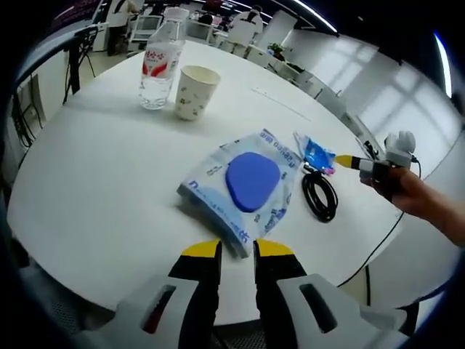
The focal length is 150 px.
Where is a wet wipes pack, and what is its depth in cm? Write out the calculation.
Position in the image: (244, 198)
Endpoints: (214, 151), (281, 218)
Apparent size = sqrt((281 - 214)^2 + (218 - 151)^2) = 95 px
True size: about 13.3 cm
Distance from the camera = focal length * true size / apparent size = 150 * 13.3 / 95 = 21.0 cm
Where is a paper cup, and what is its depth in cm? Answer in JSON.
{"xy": [199, 81], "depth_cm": 18.0}
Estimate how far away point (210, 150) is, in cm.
22.9
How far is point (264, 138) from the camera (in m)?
0.28
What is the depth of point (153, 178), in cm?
16.5
